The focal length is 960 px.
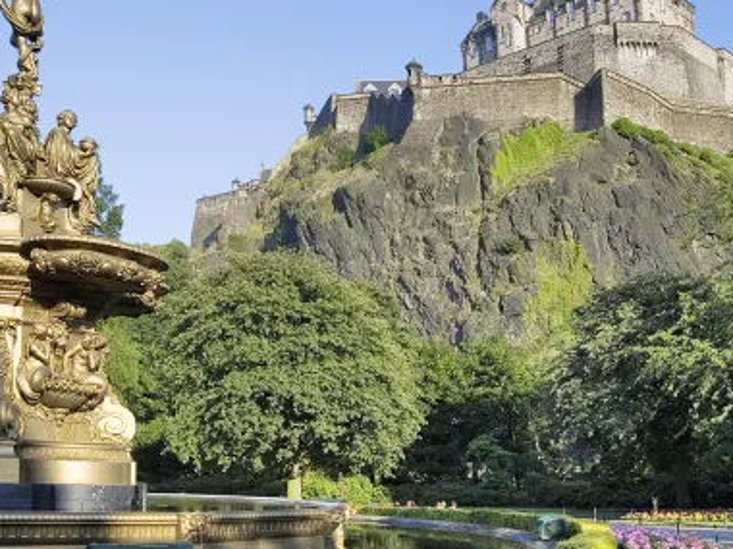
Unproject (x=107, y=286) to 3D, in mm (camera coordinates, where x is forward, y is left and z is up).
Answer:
(14619, 3901, -169)

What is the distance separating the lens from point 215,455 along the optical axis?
37.0 m

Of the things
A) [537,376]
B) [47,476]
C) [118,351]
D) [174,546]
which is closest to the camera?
[174,546]

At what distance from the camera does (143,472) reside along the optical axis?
48.0m

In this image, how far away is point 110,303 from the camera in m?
15.9

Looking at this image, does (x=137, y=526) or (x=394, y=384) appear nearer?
(x=137, y=526)

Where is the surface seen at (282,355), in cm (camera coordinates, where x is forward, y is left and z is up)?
(3521, 304, -294)

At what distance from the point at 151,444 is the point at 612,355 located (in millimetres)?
22248

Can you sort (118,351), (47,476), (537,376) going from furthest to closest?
1. (537,376)
2. (118,351)
3. (47,476)

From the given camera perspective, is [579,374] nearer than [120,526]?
No

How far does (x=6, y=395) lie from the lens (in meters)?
13.9

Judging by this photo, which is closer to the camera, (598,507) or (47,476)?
(47,476)

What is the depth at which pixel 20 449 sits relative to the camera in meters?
13.7

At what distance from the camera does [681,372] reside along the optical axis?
3193 centimetres

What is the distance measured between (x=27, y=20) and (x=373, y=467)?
2513cm

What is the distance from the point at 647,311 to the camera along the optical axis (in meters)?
36.7

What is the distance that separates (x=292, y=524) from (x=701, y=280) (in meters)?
26.7

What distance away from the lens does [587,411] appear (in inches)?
1381

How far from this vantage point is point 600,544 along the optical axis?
1500 cm

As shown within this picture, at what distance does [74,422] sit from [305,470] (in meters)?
22.8

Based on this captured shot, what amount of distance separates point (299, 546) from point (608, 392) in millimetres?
21578

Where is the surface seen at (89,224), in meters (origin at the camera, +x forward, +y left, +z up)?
(15.95, 4.55, 0.83)

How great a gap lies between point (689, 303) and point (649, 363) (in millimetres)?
3011
